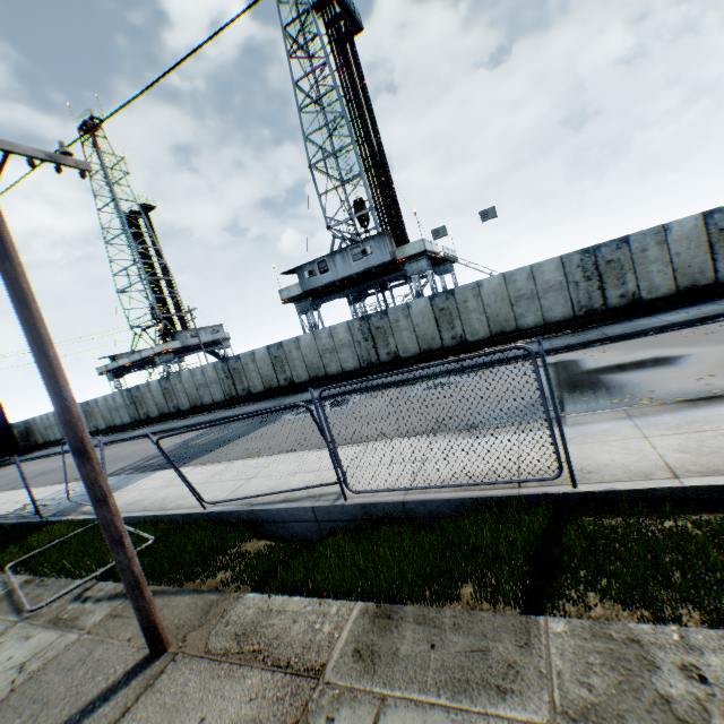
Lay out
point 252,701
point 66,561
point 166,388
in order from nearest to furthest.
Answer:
point 252,701, point 66,561, point 166,388

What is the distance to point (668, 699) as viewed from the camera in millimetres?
2500

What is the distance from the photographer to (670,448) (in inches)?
211

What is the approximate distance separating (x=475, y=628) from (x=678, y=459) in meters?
3.88

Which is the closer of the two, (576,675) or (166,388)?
(576,675)

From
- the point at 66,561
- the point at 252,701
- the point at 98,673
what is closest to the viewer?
the point at 252,701

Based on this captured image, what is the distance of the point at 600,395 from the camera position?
8.67 m

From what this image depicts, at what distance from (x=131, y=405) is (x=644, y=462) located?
112 feet

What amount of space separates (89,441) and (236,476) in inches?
250

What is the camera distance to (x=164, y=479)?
12023 millimetres

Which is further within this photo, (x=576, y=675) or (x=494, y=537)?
(x=494, y=537)

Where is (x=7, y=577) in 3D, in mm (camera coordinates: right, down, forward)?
(-7711, 4686, 7871)

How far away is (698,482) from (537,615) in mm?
2903

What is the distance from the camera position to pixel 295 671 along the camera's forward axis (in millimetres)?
3561

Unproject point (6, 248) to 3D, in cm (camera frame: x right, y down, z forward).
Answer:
(-375, -120, 382)

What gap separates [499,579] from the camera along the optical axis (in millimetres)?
3814

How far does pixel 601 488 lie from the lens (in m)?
4.94

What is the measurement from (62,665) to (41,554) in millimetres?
5685

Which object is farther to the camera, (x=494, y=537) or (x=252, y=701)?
(x=494, y=537)

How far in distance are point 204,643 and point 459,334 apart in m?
16.5

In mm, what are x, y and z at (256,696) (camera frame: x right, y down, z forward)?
(-1000, 3162, 3424)

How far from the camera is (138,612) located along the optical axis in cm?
423

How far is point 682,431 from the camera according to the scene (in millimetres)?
5719
